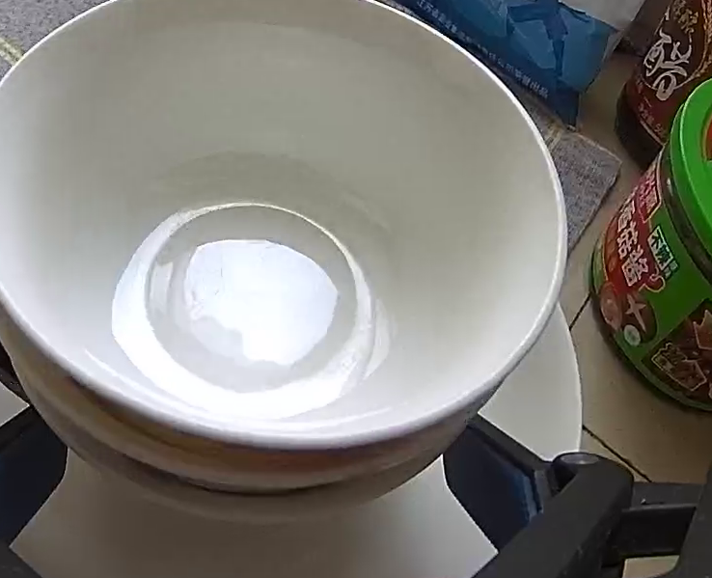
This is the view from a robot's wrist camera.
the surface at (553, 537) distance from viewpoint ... 3.1in
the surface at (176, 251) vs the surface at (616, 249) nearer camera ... The surface at (176, 251)
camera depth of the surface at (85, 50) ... 5.0in
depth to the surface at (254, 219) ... 6.0in
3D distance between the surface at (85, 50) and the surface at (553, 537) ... 4.6in
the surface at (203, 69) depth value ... 5.6in
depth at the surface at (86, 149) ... 5.3in
